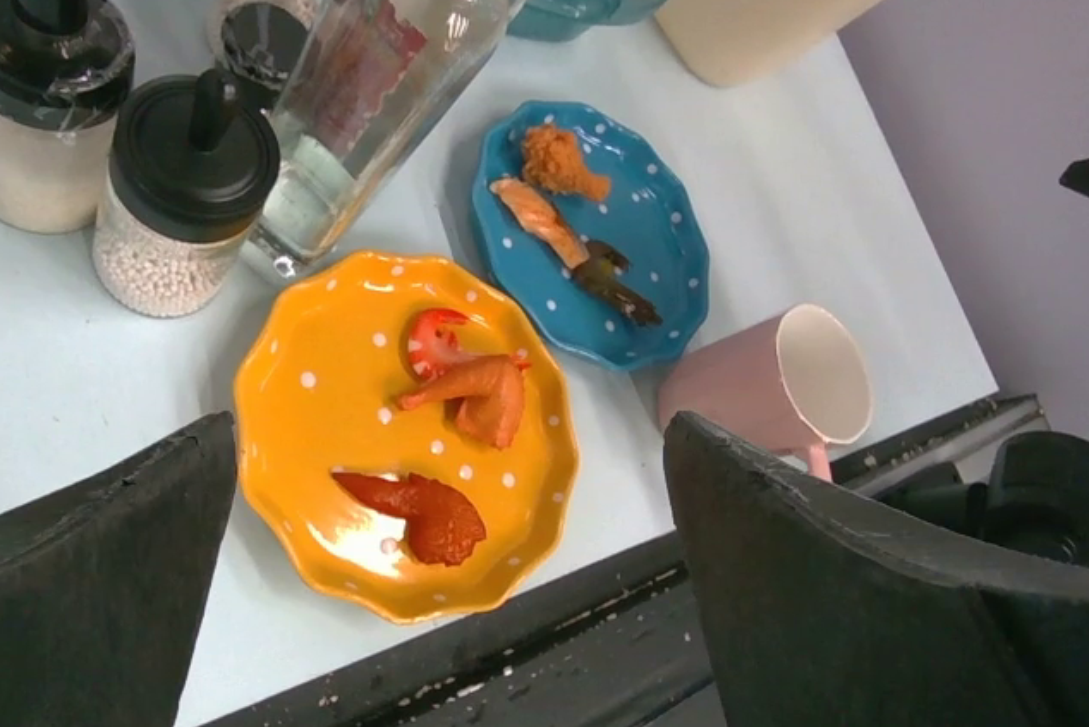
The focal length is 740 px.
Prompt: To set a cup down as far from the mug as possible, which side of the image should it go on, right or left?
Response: Left

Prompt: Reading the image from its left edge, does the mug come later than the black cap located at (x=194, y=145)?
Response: Yes

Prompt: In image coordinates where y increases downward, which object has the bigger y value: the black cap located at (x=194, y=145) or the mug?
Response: The mug

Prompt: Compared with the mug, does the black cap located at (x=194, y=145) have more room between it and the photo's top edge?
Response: No

